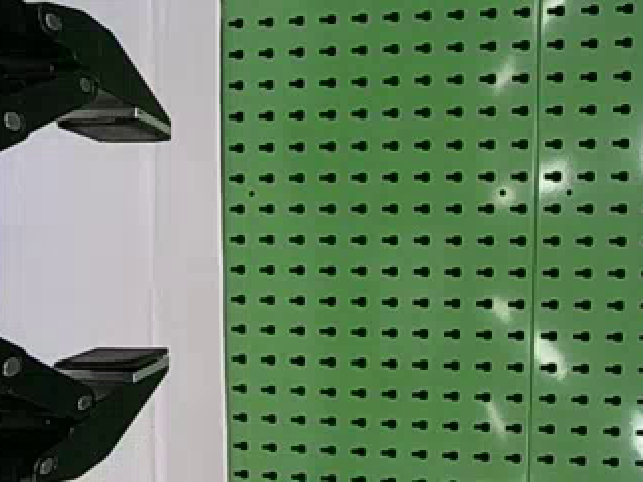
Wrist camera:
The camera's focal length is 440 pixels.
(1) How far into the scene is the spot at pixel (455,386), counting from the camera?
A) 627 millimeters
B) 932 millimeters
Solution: A) 627 millimeters
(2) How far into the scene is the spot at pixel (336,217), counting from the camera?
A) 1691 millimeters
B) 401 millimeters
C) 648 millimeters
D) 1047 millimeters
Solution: C) 648 millimeters
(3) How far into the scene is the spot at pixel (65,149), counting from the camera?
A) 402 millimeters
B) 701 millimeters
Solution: A) 402 millimeters
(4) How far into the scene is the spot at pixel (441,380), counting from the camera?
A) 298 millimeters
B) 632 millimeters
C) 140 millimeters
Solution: B) 632 millimeters
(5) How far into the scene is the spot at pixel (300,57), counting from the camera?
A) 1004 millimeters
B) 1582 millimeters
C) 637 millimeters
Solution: C) 637 millimeters
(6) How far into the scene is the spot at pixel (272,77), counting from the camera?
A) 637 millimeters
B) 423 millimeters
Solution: A) 637 millimeters
